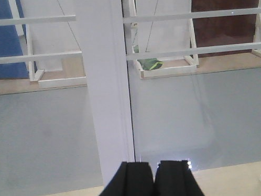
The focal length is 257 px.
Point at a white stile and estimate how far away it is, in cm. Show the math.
Position in the image: (105, 93)
Opposite edges: (89, 92), (128, 88)
Size in the image = sqrt((128 - 89)^2 + (92 - 88)^2) = 39 px
Physical size ≈ 7.6 cm
Depth = focal length * physical size / size in the image = 257 * 7.6 / 39 = 50.1 cm
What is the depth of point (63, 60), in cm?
48.3
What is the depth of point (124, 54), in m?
0.476
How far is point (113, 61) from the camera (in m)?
0.476
